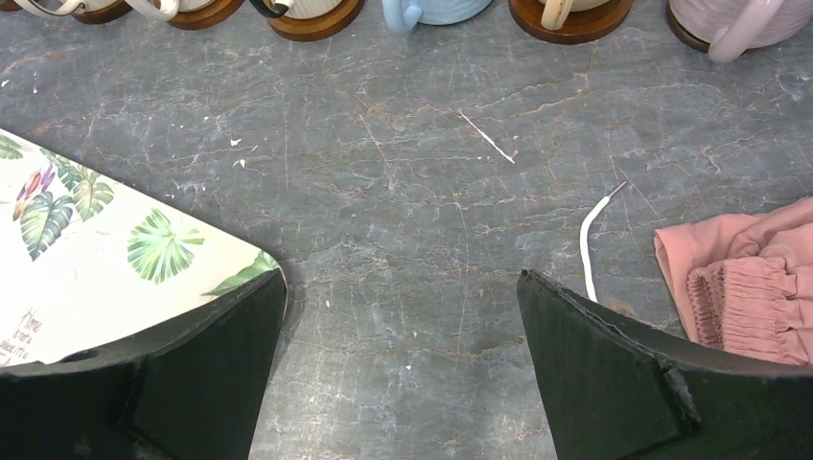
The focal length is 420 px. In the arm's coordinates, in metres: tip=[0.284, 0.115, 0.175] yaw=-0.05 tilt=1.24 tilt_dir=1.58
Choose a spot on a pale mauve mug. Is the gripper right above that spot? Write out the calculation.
Pale mauve mug: at (740, 24)
Where the gripper would land: (438, 330)
Error right in the image ~ 0.212 m
Error up in the image ~ 0.189 m
Image right, in the arm's axes = (cos(yaw), sin(yaw)) = (cos(-0.05), sin(-0.05)) = (0.999, -0.050)
Image up, in the arm's axes = (-sin(yaw), cos(yaw)) = (0.050, 0.999)
Move = error right * image right + error up * image up = 0.212 * (0.999, -0.050) + 0.189 * (0.050, 0.999) = (0.221, 0.178) m
Target = tip + move = (0.284, 0.115) + (0.221, 0.178) = (0.505, 0.293) m
Distance to move = sqrt(0.221**2 + 0.178**2) = 0.284 m
Lined up (within 0.02 m)? 0.284 >= 0.02, so no
